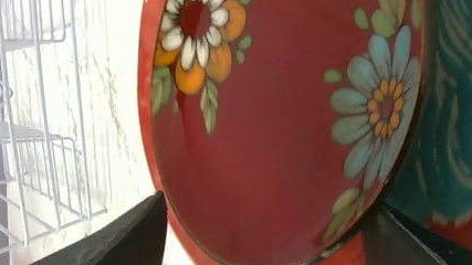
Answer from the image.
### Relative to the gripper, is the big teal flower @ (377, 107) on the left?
no

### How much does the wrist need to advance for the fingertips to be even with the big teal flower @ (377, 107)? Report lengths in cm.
2.5

